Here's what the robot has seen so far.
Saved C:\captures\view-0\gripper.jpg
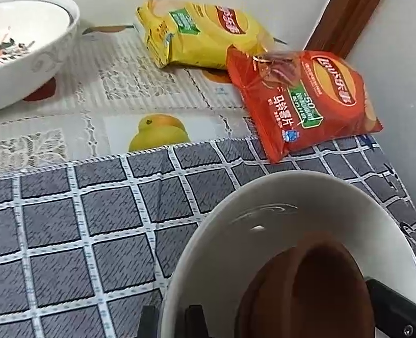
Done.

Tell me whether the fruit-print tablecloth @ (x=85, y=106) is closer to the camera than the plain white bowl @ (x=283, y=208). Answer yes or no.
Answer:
no
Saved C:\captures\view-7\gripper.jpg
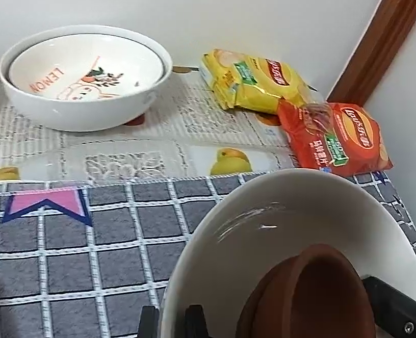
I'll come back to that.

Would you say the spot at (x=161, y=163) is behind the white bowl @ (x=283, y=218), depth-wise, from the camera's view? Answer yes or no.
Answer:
yes
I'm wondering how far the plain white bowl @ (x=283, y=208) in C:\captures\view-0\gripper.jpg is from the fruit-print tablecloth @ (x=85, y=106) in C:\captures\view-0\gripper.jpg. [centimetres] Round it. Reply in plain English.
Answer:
Between the fruit-print tablecloth @ (x=85, y=106) in C:\captures\view-0\gripper.jpg and the plain white bowl @ (x=283, y=208) in C:\captures\view-0\gripper.jpg, the distance is 21 centimeters.
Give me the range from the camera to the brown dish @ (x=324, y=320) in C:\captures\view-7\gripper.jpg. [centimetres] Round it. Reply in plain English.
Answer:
The camera sees the brown dish @ (x=324, y=320) in C:\captures\view-7\gripper.jpg at a depth of 12 centimeters.
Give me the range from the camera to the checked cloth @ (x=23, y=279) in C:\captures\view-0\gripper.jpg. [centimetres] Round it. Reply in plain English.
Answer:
The estimated depth of the checked cloth @ (x=23, y=279) in C:\captures\view-0\gripper.jpg from the camera is 16 centimeters.
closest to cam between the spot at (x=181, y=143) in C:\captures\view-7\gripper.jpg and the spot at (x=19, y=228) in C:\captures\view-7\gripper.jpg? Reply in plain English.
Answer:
Measured from the camera, the closer of the spot at (x=181, y=143) in C:\captures\view-7\gripper.jpg and the spot at (x=19, y=228) in C:\captures\view-7\gripper.jpg is the spot at (x=19, y=228) in C:\captures\view-7\gripper.jpg.
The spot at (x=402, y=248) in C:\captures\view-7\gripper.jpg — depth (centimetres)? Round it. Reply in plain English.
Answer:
The range from the camera to the spot at (x=402, y=248) in C:\captures\view-7\gripper.jpg is 12 centimeters.
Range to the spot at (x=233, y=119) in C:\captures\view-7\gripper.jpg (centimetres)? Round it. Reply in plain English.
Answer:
Measured from the camera, the spot at (x=233, y=119) in C:\captures\view-7\gripper.jpg is 43 centimeters away.
